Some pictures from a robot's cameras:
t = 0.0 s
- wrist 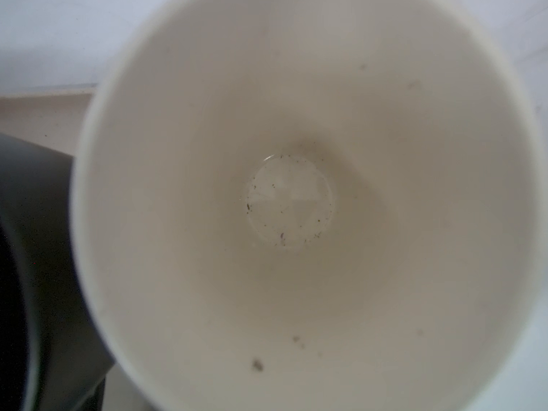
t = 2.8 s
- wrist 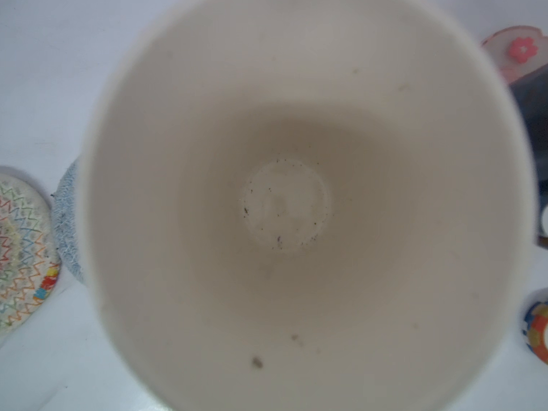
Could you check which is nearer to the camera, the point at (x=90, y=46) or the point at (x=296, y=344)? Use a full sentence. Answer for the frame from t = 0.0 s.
Of the point at (x=90, y=46) and the point at (x=296, y=344), nearest the camera position is the point at (x=296, y=344).
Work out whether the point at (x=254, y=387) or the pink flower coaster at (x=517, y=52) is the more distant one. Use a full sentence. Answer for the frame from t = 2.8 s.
Looking at the point at (x=254, y=387) and the pink flower coaster at (x=517, y=52), the one further back is the pink flower coaster at (x=517, y=52).
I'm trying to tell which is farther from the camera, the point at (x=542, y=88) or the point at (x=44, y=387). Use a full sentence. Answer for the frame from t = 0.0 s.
Of the point at (x=542, y=88) and the point at (x=44, y=387), the more distant from the viewpoint is the point at (x=542, y=88).
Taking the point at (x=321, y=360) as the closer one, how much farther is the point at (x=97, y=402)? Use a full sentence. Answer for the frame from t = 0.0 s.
The camera's distance to the point at (x=97, y=402) is greater than its distance to the point at (x=321, y=360) by 0.049 m.
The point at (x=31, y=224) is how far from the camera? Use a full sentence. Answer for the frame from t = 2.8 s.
The point at (x=31, y=224) sits 0.175 m from the camera.
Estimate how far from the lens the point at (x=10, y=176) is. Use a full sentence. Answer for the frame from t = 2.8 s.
In camera coordinates, the point at (x=10, y=176) has a depth of 0.177 m.
